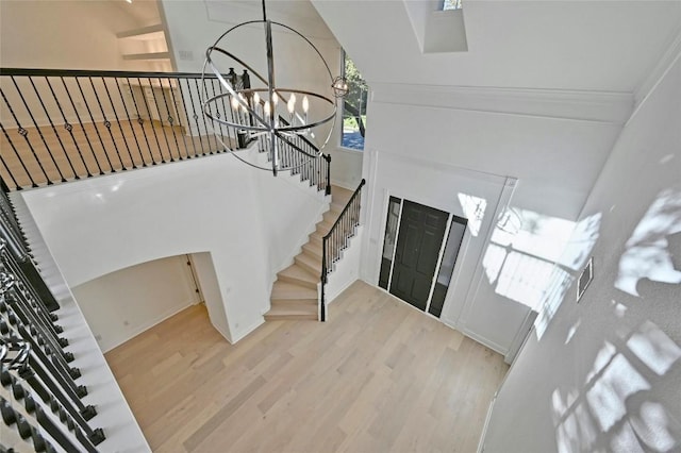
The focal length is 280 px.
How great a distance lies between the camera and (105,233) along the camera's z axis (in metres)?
3.12

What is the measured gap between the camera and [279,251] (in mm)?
5781

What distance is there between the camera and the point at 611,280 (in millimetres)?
1547

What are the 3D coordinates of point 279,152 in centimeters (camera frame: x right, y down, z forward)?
(-120, -145, 547)

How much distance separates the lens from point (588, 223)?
279cm

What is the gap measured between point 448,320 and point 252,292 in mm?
3617

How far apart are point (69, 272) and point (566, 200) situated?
18.9 feet

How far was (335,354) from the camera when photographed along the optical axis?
467 centimetres

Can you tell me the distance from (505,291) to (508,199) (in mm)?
1477

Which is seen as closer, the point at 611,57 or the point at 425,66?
the point at 611,57

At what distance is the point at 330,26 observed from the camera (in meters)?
3.73

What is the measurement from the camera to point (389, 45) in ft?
11.5

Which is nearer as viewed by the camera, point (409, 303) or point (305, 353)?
point (305, 353)

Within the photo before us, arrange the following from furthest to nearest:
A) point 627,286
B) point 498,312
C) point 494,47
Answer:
point 498,312 → point 494,47 → point 627,286

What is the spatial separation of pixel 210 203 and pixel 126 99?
4.38 metres

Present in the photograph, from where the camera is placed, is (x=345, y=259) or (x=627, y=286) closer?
(x=627, y=286)

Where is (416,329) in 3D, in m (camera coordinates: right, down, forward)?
(1.40, 1.89, 5.12)

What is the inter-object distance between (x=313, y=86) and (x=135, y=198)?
491 cm

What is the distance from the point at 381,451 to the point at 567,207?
3810 millimetres

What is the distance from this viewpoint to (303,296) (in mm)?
5492

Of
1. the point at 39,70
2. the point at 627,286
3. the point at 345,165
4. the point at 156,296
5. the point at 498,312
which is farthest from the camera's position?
the point at 345,165

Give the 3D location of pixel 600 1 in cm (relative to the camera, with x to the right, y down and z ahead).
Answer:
(206, -178, 220)

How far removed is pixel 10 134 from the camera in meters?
4.76
